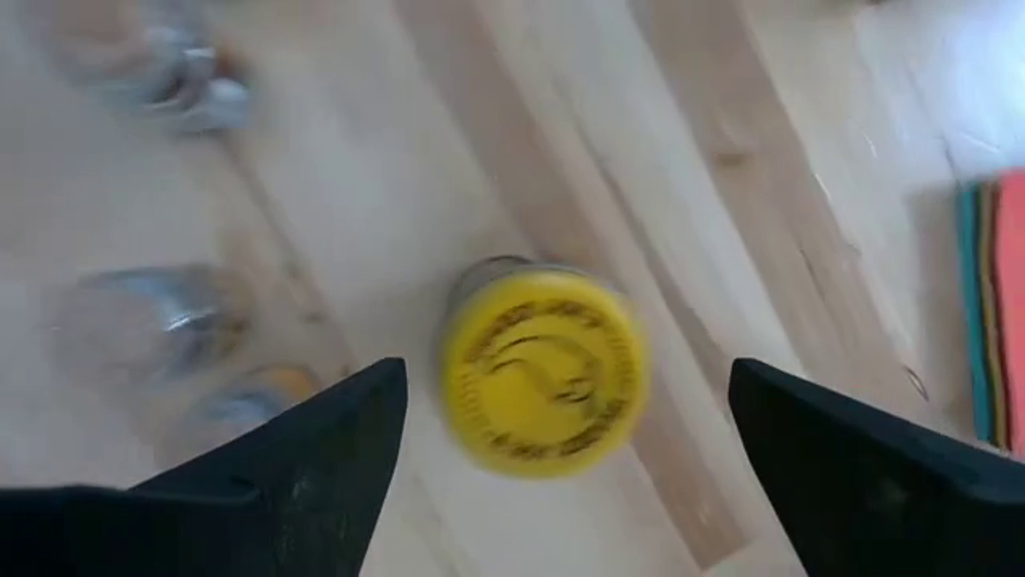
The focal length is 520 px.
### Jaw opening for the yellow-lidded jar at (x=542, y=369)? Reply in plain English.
Somewhere near 4.7 centimeters.

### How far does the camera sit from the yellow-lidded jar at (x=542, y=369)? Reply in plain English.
It's about 11.6 centimeters away.

